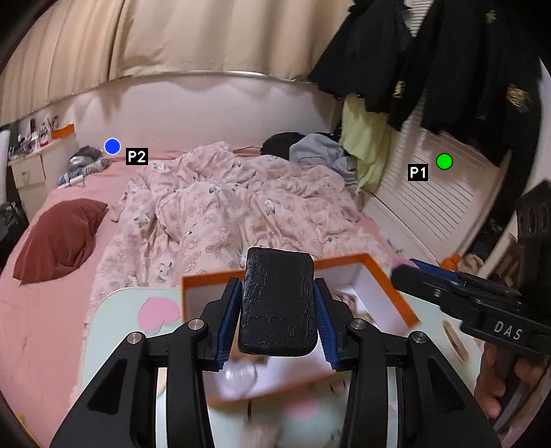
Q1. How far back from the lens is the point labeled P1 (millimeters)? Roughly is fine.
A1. 601

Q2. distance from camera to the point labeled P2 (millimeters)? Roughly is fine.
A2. 1039

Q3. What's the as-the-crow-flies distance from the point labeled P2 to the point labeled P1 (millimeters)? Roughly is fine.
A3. 1852

